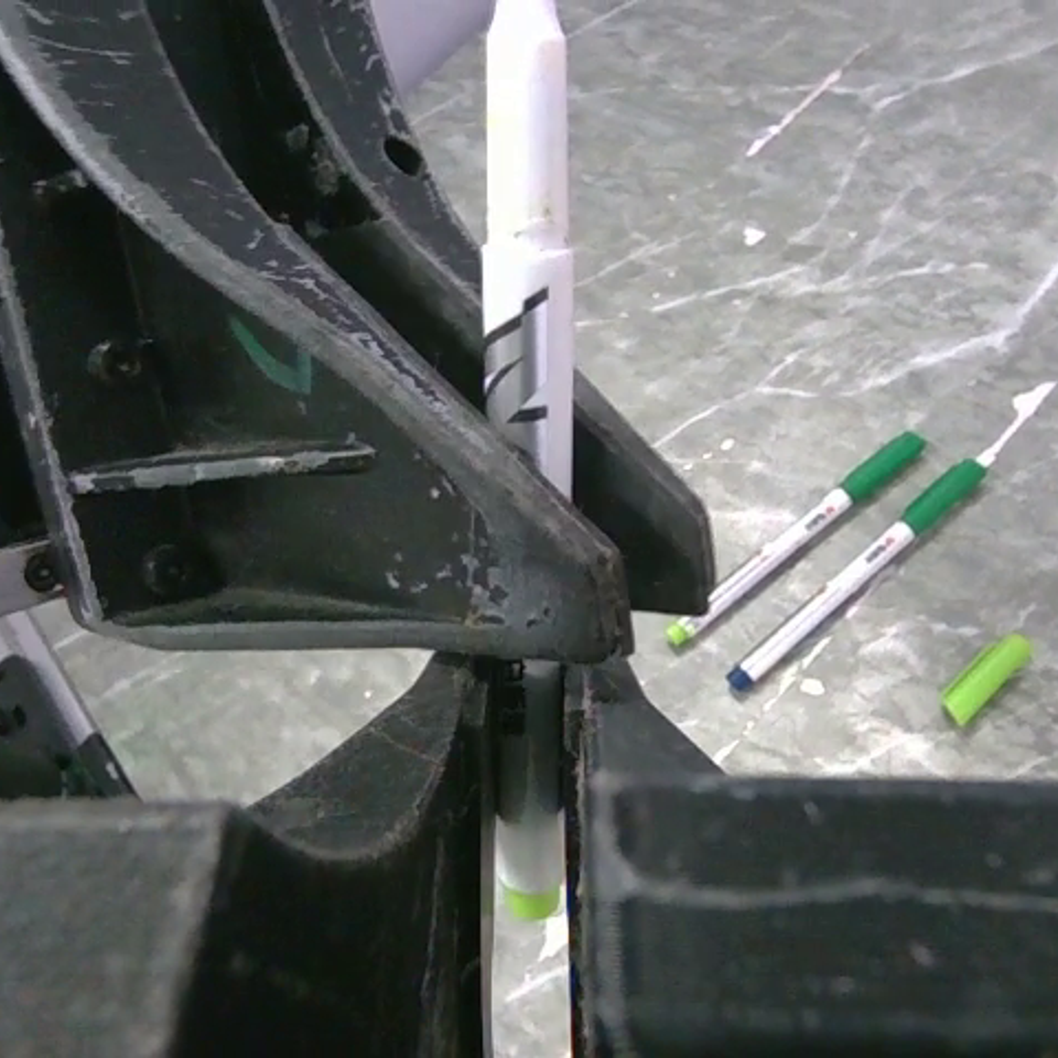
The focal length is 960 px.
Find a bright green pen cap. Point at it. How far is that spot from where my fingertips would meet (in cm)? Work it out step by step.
Where the fingertips would meet: at (546, 645), depth ~ 14.9 cm
Bright green pen cap: at (997, 662), depth ~ 36.5 cm
Forward = object depth - fingertip depth = 36.5 - 14.9 = 21.6 cm
Right of the fingertips ~ 16.4 cm
Down from the fingertips ~ 3.4 cm
Total distance = sqrt(forward**2 + right**2 + down**2) = sqrt(21.6**2 + 16.4**2 + 3.4**2) = 27.3 cm
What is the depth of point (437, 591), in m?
0.12
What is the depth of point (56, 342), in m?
0.13
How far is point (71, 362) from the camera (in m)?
0.13
